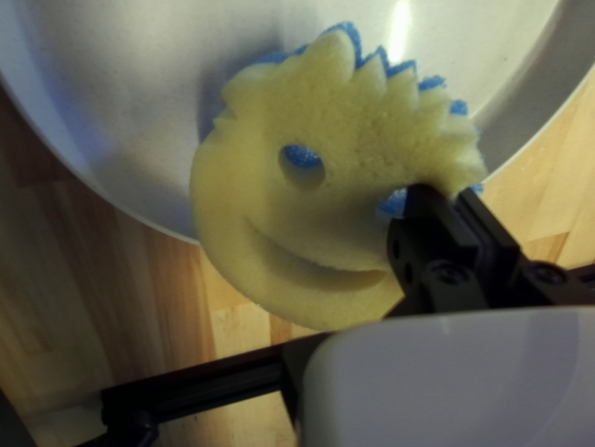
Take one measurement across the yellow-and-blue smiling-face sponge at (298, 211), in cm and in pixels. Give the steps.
Physical size ≈ 9.5 cm
Edges: (242, 293), (401, 63)
Apparent size = √((401 − 242)² + (293 − 63)²) = 280 px
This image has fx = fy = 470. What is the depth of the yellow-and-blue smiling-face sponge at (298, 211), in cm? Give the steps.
Depth = focal length × physical size / apparent size = 470 × 9.5 / 280 = 15.9 cm
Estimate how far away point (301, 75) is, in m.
0.134
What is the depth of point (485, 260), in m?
0.118
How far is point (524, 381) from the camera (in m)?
0.067
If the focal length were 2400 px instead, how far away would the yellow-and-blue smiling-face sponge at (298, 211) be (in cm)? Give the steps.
Depth = focal length × physical size / apparent size = 2400 × 9.5 / 280 = 81.4 cm
